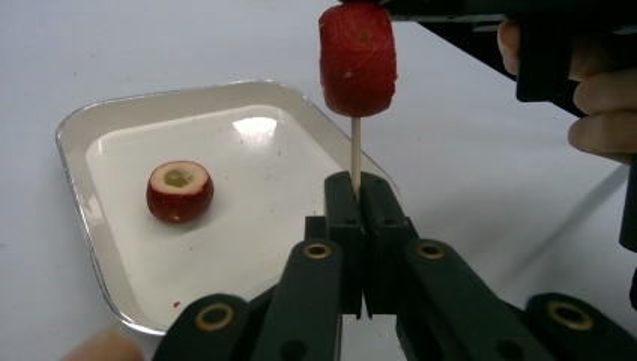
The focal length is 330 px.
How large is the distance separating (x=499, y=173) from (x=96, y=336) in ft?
0.904

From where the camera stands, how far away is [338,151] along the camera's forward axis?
21.9 cm

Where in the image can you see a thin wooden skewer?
[356,154]

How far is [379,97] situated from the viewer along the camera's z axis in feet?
0.240

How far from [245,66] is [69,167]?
17.6cm

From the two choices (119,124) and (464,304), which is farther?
(119,124)

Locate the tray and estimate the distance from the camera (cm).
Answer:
[83,119], 17.9 cm

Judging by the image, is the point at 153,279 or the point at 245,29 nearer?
the point at 153,279

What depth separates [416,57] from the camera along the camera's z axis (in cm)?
40.1

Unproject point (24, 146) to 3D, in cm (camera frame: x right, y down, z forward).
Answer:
(-16.1, -1.9, 17.7)

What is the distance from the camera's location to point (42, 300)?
127 mm

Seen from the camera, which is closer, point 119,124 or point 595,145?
point 595,145

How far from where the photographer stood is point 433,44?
451 millimetres

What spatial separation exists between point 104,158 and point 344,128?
0.533 feet

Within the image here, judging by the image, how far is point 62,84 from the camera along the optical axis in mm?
219

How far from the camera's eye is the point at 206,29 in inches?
12.91

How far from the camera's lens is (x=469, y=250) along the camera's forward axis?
195mm

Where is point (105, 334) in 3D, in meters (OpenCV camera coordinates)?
(-0.081, 0.059, 0.123)

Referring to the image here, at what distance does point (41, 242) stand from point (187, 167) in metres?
0.069
